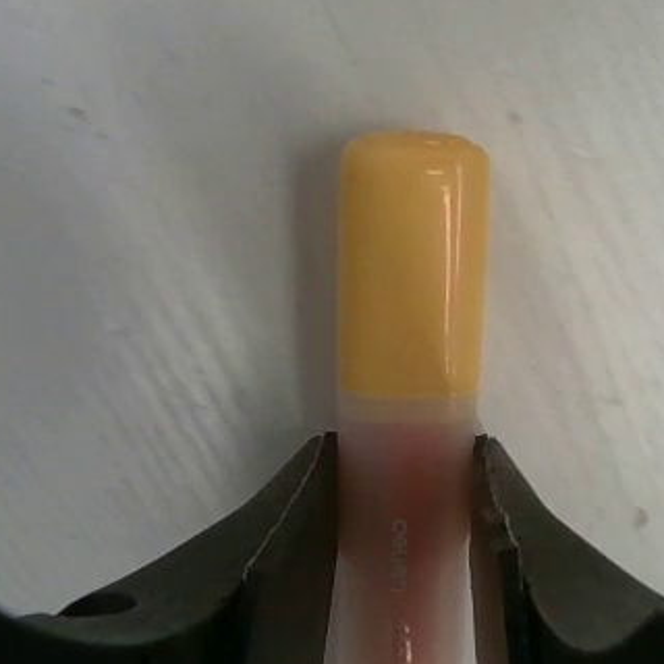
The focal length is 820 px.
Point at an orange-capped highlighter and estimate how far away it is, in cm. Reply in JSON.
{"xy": [413, 189], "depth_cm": 12.3}
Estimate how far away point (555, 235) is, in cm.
14.2
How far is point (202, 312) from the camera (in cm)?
13.9
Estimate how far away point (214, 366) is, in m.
0.141
